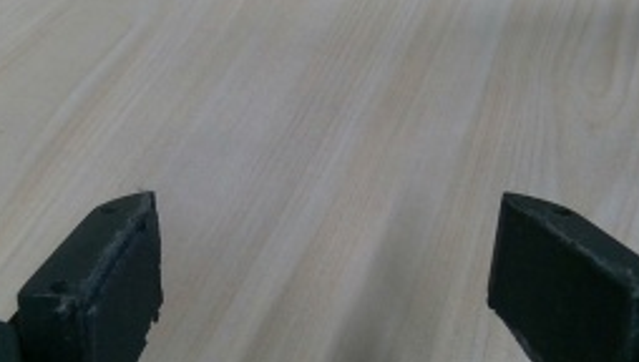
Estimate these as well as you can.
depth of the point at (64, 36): 7.6 inches
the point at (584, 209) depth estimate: 6.6 inches
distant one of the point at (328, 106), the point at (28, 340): the point at (328, 106)
